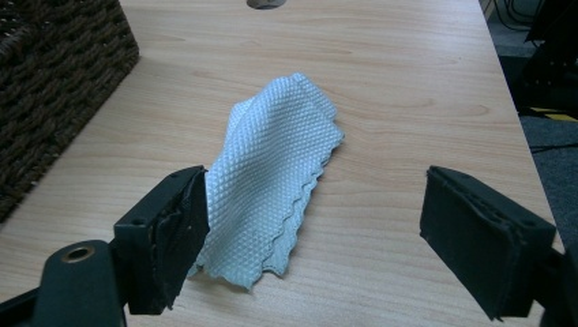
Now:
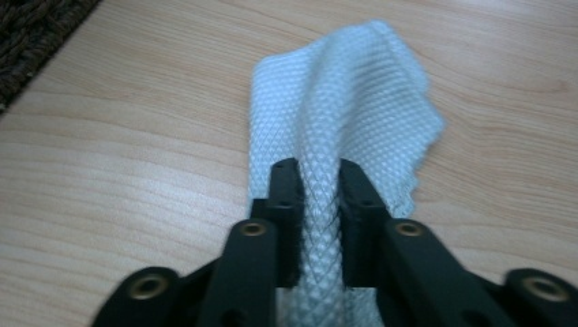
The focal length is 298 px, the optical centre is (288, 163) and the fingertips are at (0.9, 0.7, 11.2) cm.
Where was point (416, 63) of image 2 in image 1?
[325, 97]
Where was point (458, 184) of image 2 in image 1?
[356, 169]
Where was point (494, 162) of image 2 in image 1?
[381, 153]
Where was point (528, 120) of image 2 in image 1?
[405, 125]
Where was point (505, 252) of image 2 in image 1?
[386, 206]
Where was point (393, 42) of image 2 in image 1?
[306, 85]
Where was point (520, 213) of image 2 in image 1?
[397, 181]
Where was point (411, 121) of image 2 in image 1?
[319, 134]
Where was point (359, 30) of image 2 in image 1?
[282, 80]
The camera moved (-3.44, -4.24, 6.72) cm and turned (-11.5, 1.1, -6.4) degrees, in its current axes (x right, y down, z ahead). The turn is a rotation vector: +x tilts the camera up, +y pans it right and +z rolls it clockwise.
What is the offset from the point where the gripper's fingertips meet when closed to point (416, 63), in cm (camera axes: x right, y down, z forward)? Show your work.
Match in image 1: (325, 97)
Lens distortion: small
Without the rotation = (325, 97) rotated by (11.5, -1.1, 6.4) degrees = (333, 35)
Shift in x = 333 - 416 = -83 px
Pixels from centre = 333 - 288 = 45 px
Depth = (focal length * move right - pixels from centre * move ahead) / shift = (298 * (-3.44) - 45 * 6.72) / (-83) = (-1025.12 - 302.4) / (-83) = -1327.52 / (-83) = 16.0 cm
Right of the camera = (x - centre x) * depth / focal length = (416 - 288) * 16.0 / 298 = 6.9 cm
Down from the camera = (y - centre y) * depth / focal length = (63 - 163) * 16.0 / 298 = -5.4 cm
From the fingertips = (right, down, depth) - fingertips = (6.9, -5.4, 16.0) - (0.9, 0.7, 11.2) = (6.0, -6.1, 4.8) cm
Between the fingers? no
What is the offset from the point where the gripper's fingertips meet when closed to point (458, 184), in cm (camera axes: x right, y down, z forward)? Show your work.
Match in image 1: (356, 169)
Lens distortion: small
Without the rotation = (356, 169) rotated by (11.5, -1.1, 6.4) degrees = (353, 116)
Shift in x = 353 - 458 = -105 px
Pixels from centre = 353 - 288 = 65 px
Depth = (focal length * move right - pixels from centre * move ahead) / shift = (298 * (-3.44) - 65 * 6.72) / (-105) = (-1025.12 - 436.8) / (-105) = -1461.92 / (-105) = 13.9 cm
Right of the camera = (x - centre x) * depth / focal length = (458 - 288) * 13.9 / 298 = 7.9 cm
Down from the camera = (y - centre y) * depth / focal length = (184 - 163) * 13.9 / 298 = 1.0 cm
From the fingertips = (right, down, depth) - fingertips = (7.9, 1.0, 13.9) - (0.9, 0.7, 11.2) = (7.0, 0.3, 2.7) cm
Between the fingers? no
